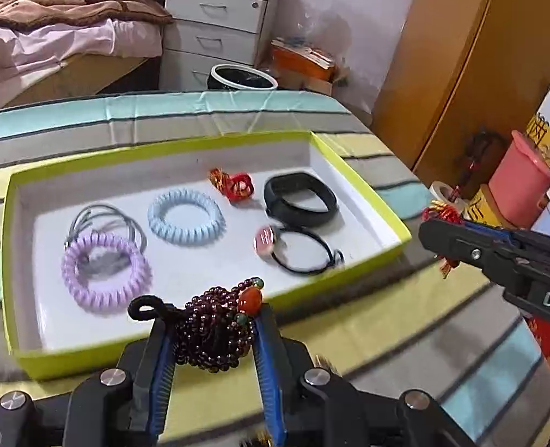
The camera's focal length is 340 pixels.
Input: How far off is the spot at (250, 202) from whoever took this picture?
A: 27.6 centimeters
B: 59.9 centimeters
C: 12.8 centimeters
Output: A
Input: How far off is the spot at (305, 133) from whoever took this picture?
A: 50.9 centimeters
B: 32.8 centimeters
Output: B
Input: How far off is the spot at (385, 114) from whoever took this picture?
A: 214.5 centimeters
B: 95.8 centimeters
C: 143.3 centimeters
D: 64.0 centimeters
Output: C
Input: How far off is the spot at (353, 207) from whoever took this picture?
A: 43.1 centimeters
B: 15.1 centimeters
C: 30.4 centimeters
D: 21.4 centimeters
Output: C
